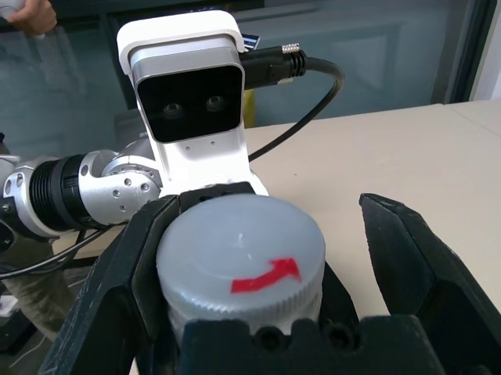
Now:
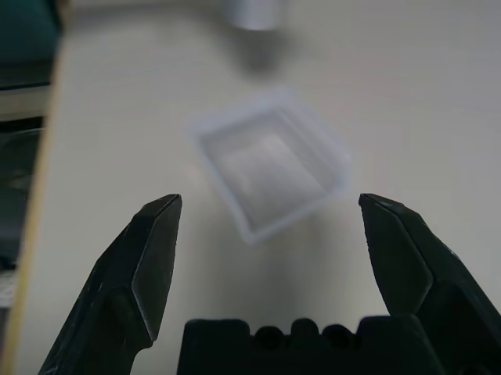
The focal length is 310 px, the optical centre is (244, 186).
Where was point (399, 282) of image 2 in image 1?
on the gripper
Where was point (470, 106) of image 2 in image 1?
out of view
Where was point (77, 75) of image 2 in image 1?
hidden
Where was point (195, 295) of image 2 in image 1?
out of view
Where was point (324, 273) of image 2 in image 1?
out of view
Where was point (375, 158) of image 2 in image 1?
out of view
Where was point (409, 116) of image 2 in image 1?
out of view
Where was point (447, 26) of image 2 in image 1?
out of view
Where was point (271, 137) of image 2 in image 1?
out of view
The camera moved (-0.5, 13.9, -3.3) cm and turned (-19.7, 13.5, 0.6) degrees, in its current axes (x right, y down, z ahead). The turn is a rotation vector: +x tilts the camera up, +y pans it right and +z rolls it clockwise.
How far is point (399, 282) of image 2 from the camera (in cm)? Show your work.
Match in image 1: it moves with the camera, so can't triangulate
Depth by eye ≈ 9.1 cm
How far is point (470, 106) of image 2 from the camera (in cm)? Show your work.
Match in image 1: out of view, so can't triangulate
Depth by eye ≈ 34.0 cm
